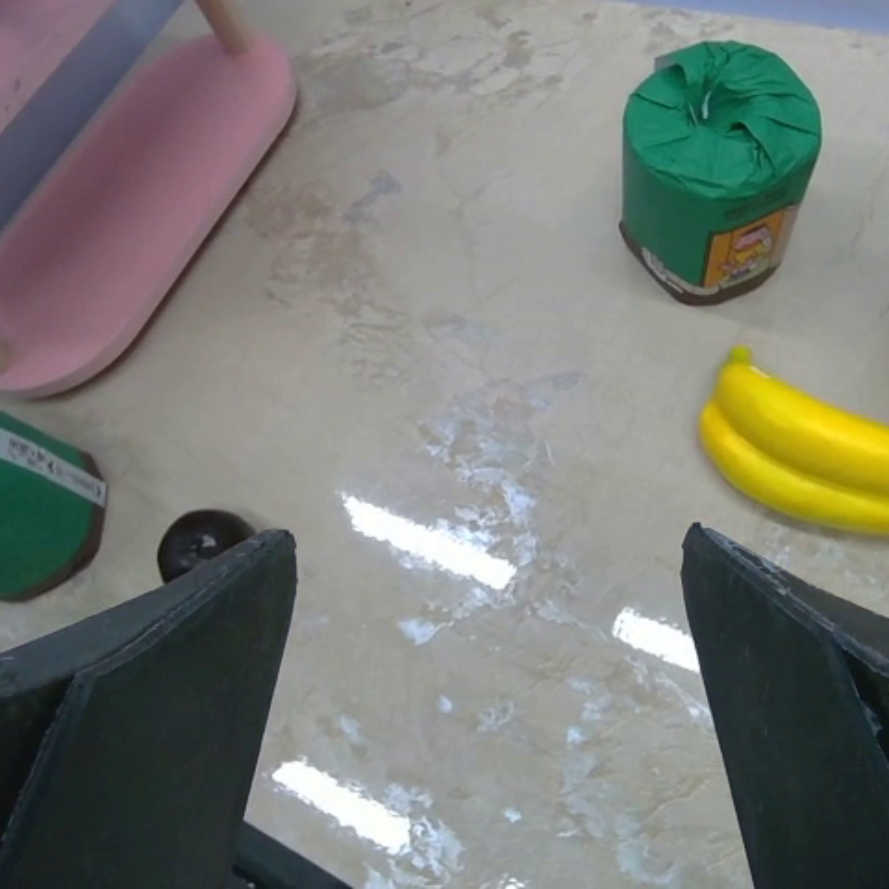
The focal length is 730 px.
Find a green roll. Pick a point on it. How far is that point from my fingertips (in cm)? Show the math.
Where the fingertips would meet: pixel (485, 543), depth ≈ 14.9 cm
Green roll: pixel (723, 130), depth ≈ 41.9 cm
Forward = object depth − fingertip depth = 41.9 − 14.9 = 27.0 cm
Right of the fingertips ≈ 13.5 cm
Down from the fingertips ≈ -20.6 cm
Distance = √(forward² + right² + down²) = √(27.0² + 13.5² + (-20.6)²) = 36.5 cm
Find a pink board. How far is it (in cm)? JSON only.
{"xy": [67, 286], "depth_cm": 58.9}
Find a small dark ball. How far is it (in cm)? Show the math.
Location: (200, 536)
Edges: (158, 558), (237, 515)
Apparent span = √((237 − 158)² + (558 − 515)²) = 90 px
Real span ≈ 5.3 cm
Depth = focal length × real span ÷ apparent span = 730 × 5.3 ÷ 90 = 43.0 cm
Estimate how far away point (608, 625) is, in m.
0.427
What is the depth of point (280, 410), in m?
0.532
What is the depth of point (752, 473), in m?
0.417
